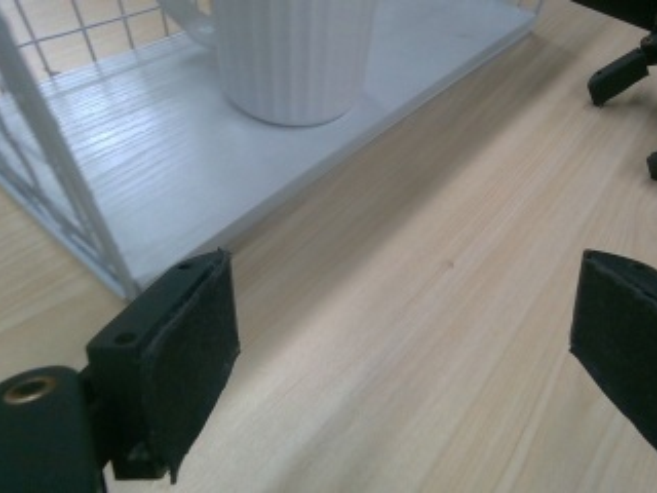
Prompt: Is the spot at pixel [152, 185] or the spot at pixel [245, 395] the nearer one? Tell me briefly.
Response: Going with the spot at pixel [245, 395].

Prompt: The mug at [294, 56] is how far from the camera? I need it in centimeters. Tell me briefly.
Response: Somewhere near 21.1 centimetres.

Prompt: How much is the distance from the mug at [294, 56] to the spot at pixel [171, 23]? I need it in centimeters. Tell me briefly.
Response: 17.0 centimetres or so.

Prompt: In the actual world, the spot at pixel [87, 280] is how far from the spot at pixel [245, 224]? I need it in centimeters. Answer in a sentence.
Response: That's roughly 7.0 centimetres.

